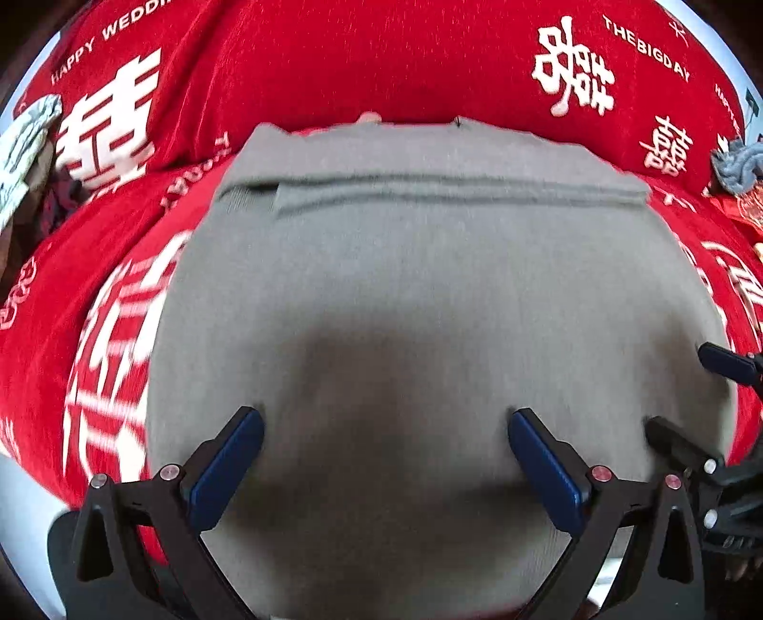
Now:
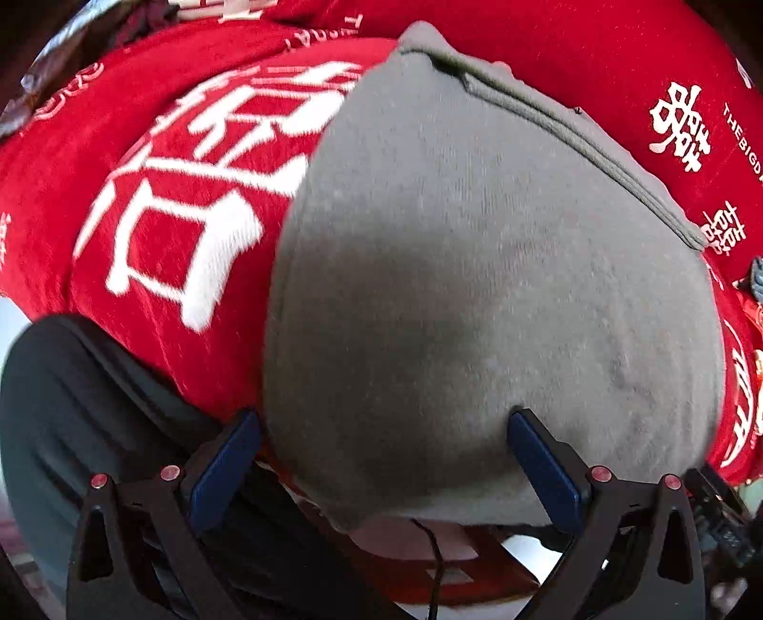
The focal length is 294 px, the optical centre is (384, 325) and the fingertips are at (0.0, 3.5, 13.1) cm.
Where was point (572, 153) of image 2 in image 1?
[417, 206]
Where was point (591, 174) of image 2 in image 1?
[450, 215]
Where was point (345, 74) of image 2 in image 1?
[177, 254]
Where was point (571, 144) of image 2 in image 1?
[411, 197]
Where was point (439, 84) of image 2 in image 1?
[253, 217]
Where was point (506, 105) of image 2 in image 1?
[320, 201]
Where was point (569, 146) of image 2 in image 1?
[410, 201]
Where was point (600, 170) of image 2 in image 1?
[460, 203]
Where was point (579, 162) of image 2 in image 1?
[430, 210]
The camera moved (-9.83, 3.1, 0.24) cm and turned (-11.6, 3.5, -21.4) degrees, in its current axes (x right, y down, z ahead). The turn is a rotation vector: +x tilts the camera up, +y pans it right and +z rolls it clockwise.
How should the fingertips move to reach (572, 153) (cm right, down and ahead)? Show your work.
Same point in image 1: (417, 206)
Lens distortion: too large to triangulate
Depth ≈ 15.2 cm
Right of the camera ≈ 13.5 cm
Down from the camera ≈ -12.4 cm
Offset = (right, down, depth) − fingertips = (13.5, -12.4, 15.2) − (0.0, 3.5, 13.1) = (13.5, -15.9, 2.1) cm
Would the fingertips close on that exact spot? no
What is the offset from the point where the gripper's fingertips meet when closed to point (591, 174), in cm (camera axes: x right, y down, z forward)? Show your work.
Same point in image 1: (450, 215)
Lens distortion: too large to triangulate
Depth ≈ 14.8 cm
Right of the camera ≈ 14.5 cm
Down from the camera ≈ -10.6 cm
Offset = (right, down, depth) − fingertips = (14.5, -10.6, 14.8) − (0.0, 3.5, 13.1) = (14.5, -14.1, 1.7) cm
Would the fingertips close on that exact spot? no
